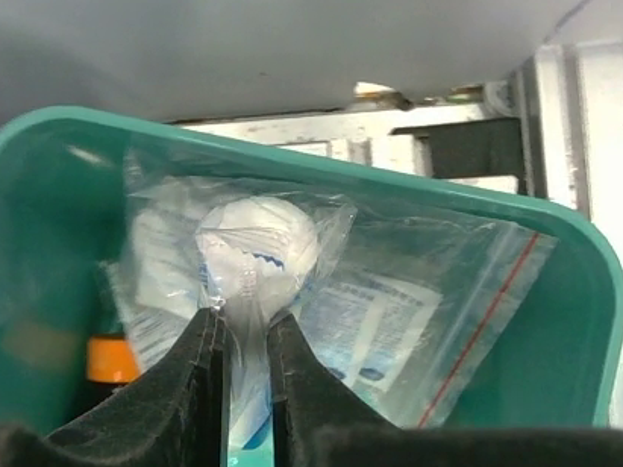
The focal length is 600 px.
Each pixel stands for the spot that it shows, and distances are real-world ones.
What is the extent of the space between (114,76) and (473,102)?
178mm

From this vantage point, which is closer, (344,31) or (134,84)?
(344,31)

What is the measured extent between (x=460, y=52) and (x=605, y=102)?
0.234ft

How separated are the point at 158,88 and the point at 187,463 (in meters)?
0.21

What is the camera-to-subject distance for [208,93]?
0.27 metres

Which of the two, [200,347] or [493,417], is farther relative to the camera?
[493,417]

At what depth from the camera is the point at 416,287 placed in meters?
0.17

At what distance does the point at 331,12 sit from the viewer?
20.7 cm

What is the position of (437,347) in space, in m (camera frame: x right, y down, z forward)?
(0.038, 0.035, 0.181)

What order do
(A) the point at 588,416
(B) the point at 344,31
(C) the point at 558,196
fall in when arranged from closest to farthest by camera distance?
(A) the point at 588,416 → (B) the point at 344,31 → (C) the point at 558,196

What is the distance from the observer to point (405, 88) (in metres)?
0.30

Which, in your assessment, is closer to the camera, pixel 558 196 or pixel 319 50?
pixel 319 50

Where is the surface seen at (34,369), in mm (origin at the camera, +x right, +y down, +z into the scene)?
(-90, 44, 186)

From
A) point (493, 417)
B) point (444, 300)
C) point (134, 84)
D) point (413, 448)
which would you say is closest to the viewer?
point (413, 448)

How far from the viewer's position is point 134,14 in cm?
19.2

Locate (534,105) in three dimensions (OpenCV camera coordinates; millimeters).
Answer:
(101, -58, 278)

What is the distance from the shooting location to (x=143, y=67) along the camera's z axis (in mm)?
234

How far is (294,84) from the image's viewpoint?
0.27 meters

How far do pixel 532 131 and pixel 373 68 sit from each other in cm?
8.0

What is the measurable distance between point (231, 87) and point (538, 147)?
142 millimetres

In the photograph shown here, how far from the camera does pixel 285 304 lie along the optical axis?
0.13 metres

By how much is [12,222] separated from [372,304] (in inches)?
4.03

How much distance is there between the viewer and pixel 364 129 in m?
0.30
